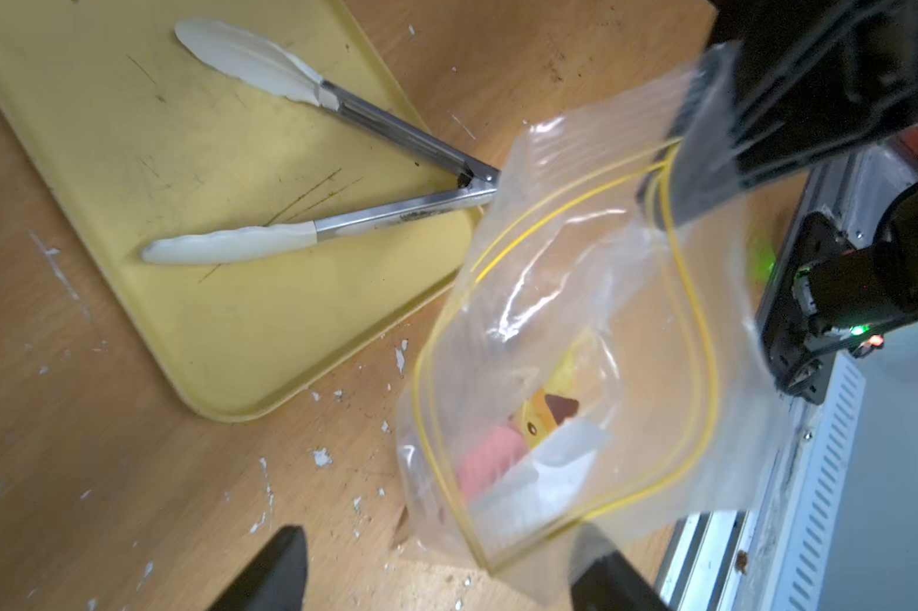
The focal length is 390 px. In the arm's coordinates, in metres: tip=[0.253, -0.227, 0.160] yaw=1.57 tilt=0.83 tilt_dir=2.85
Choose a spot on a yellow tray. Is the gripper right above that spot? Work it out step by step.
Yellow tray: pixel (99, 150)
Where the gripper would land: (353, 494)
Gap right in the picture: about -0.161 m
Gap up in the picture: about 0.181 m
Picture right, in the arm's axes = (cos(yaw), sin(yaw)) = (cos(1.57), sin(1.57)) = (0.001, 1.000)
Picture up, in the arm's axes = (-sin(yaw), cos(yaw)) = (-1.000, 0.001)
Move = gap right * picture right + gap up * picture up = -0.161 * (0.001, 1.000) + 0.181 * (-1.000, 0.001) = (-0.181, -0.161) m
New position = tip + move = (0.253, -0.227) + (-0.181, -0.161) = (0.072, -0.388) m
Distance to move = sqrt((-0.181)^2 + (-0.161)^2) = 0.242 m
Lined up (within 0.02 m)? 0.242 >= 0.02, so no
